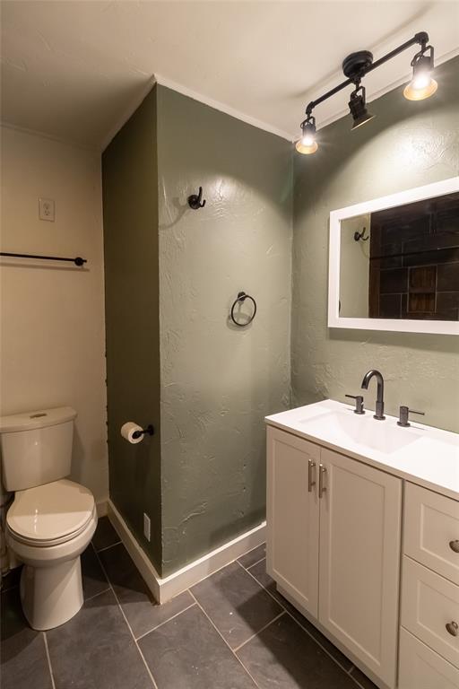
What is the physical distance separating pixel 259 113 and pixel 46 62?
94 centimetres

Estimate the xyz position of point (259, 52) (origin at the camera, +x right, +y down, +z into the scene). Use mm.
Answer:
(115, -1114, 1244)

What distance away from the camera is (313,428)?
1.38 meters

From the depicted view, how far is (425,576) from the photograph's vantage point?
3.16 feet

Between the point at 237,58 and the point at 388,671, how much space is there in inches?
88.6

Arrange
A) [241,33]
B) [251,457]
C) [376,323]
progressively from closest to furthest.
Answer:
[241,33] < [376,323] < [251,457]

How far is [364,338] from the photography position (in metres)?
1.60

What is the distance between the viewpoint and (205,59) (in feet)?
4.18

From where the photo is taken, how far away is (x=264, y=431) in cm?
190

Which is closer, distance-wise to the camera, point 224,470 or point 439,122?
point 439,122

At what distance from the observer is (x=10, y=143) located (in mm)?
1704

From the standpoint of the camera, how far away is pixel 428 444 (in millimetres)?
1214

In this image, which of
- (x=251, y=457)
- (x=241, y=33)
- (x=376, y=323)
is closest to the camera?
(x=241, y=33)

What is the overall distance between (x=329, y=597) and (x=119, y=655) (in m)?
0.85

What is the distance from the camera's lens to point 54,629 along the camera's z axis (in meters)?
1.40

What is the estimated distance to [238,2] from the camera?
3.41ft

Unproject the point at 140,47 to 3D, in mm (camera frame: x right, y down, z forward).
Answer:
(-332, -1108, 1215)

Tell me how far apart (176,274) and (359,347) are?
0.96m

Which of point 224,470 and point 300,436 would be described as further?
point 224,470

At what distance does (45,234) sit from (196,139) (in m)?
1.00

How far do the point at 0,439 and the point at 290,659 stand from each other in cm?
160

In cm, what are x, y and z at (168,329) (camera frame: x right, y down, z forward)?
(-28, -7, 147)

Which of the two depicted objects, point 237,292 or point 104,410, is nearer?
point 237,292
